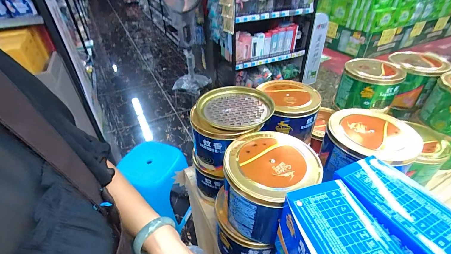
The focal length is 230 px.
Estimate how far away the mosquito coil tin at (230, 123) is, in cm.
46.3
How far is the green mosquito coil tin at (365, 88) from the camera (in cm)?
60.5
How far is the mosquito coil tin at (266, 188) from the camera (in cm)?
36.0
